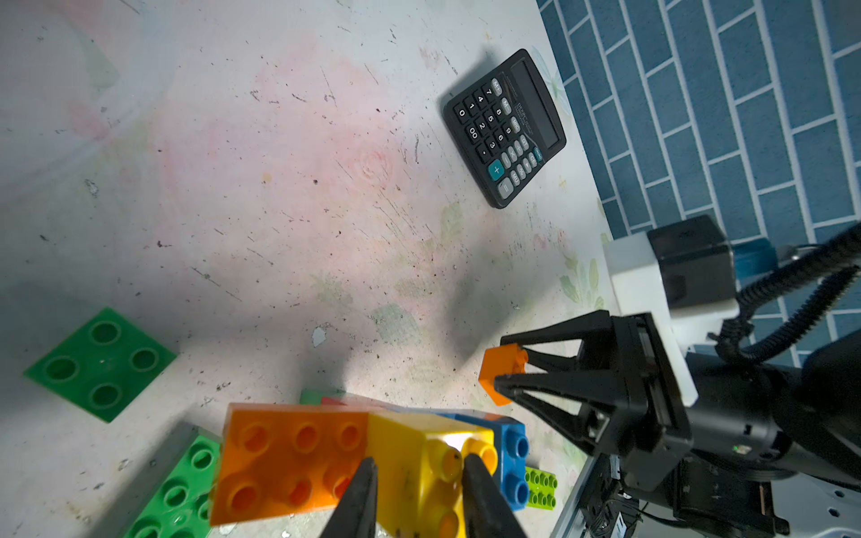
[request] An arrow in the image starts at the green oblong plastic brick at (106, 363) and ends at the black calculator. Ignoring vertical movement, which way does it point, left or right?
[reply] right
[request] Which way could the black calculator slide in the image and risk hitting the green oblong plastic brick at (106, 363), left or right?
[reply] left
